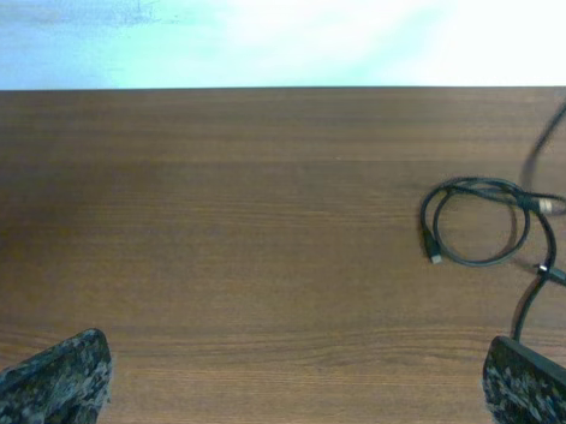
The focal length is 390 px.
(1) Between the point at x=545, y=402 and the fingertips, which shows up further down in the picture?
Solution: The point at x=545, y=402.
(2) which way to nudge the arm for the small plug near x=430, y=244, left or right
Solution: Right.
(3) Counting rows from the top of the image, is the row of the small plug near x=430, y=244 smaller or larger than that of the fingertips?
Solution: Smaller.
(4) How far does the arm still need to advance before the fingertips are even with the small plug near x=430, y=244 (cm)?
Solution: 35.1 centimeters.
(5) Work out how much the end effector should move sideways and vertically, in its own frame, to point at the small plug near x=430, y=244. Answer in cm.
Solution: Right by 15.7 centimeters and down by 17.3 centimeters.
